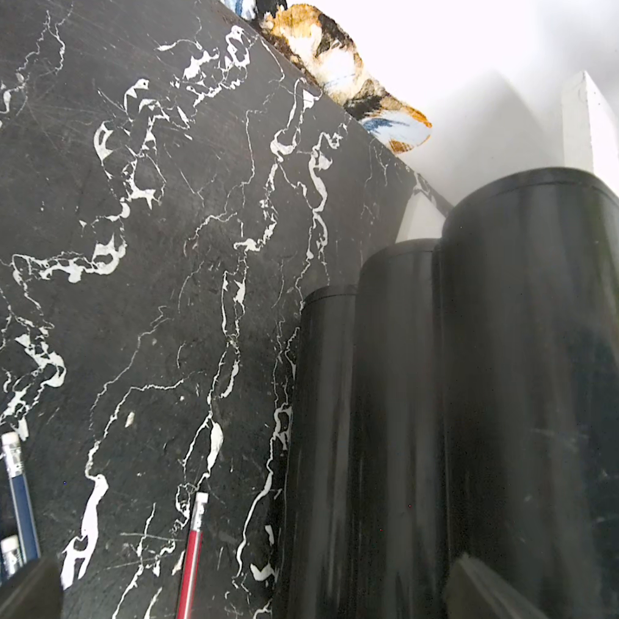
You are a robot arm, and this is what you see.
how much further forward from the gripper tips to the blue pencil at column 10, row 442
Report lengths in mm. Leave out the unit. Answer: 94
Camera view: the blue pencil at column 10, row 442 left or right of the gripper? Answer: left
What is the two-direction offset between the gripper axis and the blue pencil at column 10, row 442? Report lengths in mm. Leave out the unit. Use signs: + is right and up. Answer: -117, -37
